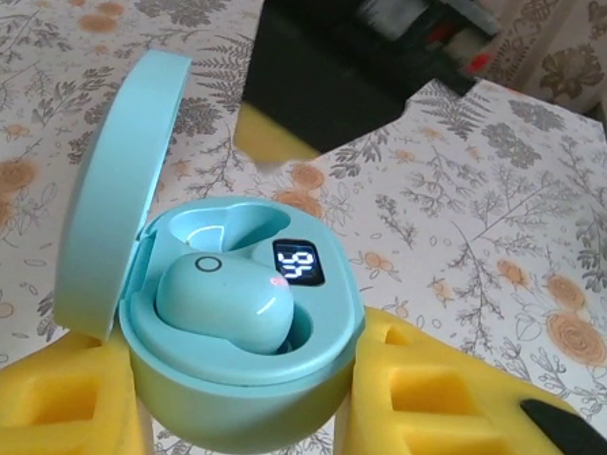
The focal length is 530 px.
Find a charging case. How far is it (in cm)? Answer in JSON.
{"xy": [224, 398], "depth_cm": 7.2}
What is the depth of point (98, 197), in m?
0.072
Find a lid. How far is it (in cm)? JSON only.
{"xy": [110, 201], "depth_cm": 7.2}
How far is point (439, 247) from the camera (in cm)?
38.9
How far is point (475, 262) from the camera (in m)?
0.383
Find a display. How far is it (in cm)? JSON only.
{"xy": [298, 262], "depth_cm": 9.6}
